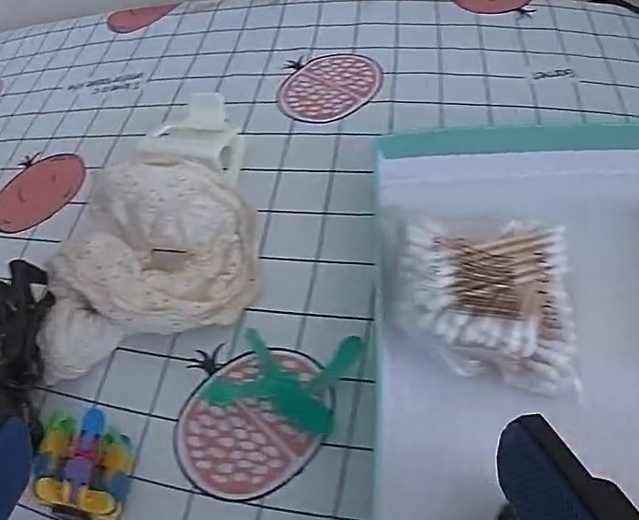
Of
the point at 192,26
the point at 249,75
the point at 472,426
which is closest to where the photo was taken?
the point at 472,426

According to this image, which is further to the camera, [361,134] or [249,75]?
[249,75]

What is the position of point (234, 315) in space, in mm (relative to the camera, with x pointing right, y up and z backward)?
(-38, -25, -251)

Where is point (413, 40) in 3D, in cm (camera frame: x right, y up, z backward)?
(6.7, 14.9, -36.4)

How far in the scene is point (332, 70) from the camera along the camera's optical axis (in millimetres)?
355

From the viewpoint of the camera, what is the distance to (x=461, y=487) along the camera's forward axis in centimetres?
19.7

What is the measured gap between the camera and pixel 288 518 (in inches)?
7.95

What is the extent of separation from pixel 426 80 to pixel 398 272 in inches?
6.52

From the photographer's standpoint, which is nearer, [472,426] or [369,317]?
[472,426]

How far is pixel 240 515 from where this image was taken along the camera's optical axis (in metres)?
0.204

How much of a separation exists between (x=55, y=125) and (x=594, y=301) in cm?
36.2

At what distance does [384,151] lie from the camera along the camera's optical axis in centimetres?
27.2

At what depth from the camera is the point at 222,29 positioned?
405 millimetres

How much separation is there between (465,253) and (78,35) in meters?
0.402

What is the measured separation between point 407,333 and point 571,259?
0.094 meters

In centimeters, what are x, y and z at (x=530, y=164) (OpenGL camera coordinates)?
(10.8, 4.7, -27.1)

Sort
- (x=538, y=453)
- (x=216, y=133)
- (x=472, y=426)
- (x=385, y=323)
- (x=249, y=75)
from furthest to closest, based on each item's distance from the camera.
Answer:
(x=249, y=75) > (x=216, y=133) > (x=385, y=323) > (x=472, y=426) > (x=538, y=453)

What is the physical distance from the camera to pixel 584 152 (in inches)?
10.42

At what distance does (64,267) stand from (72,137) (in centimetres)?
16.4

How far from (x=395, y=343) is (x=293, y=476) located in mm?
68

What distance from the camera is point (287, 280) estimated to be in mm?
266

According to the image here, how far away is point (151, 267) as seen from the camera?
0.240 metres

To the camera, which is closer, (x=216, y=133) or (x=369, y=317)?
(x=369, y=317)
